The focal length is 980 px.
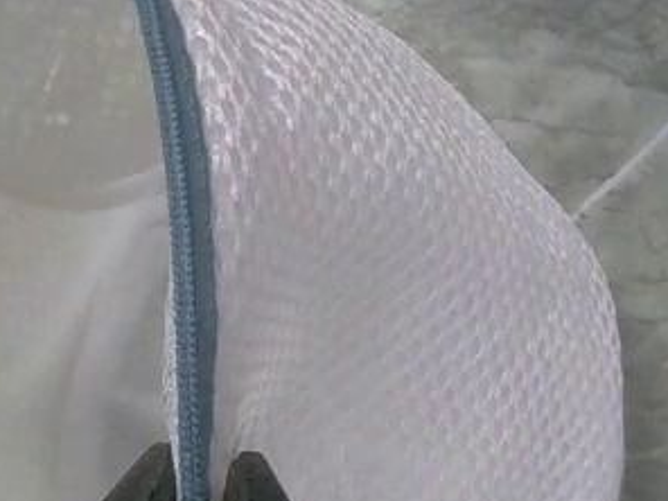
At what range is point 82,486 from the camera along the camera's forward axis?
23.5 cm

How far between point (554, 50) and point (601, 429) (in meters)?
0.104

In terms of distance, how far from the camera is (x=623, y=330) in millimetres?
244

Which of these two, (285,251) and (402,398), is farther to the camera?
(402,398)

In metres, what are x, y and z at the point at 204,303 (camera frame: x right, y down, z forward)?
(-0.017, 0.007, 0.126)

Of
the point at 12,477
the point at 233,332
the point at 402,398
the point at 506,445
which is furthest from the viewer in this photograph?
the point at 12,477

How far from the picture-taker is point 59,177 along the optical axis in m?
0.226

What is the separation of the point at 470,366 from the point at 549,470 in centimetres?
3.5

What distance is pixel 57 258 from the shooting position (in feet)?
0.767

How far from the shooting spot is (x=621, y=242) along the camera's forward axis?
249 millimetres

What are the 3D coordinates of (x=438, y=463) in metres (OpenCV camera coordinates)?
(0.018, 0.038, 0.174)

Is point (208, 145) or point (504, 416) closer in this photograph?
point (208, 145)

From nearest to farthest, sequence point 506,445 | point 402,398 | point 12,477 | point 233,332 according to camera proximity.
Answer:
point 233,332 < point 402,398 < point 506,445 < point 12,477

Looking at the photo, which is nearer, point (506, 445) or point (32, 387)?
point (506, 445)

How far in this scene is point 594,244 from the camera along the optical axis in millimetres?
251

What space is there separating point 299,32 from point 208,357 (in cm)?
6.0

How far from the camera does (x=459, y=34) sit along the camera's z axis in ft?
0.900

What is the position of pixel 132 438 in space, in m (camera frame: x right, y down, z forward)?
(-0.051, 0.048, 0.242)

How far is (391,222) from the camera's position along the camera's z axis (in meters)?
0.162

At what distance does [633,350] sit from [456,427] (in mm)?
83

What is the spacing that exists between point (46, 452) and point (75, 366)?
2.2 centimetres

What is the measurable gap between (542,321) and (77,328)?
0.113 m

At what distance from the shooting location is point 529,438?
191 millimetres
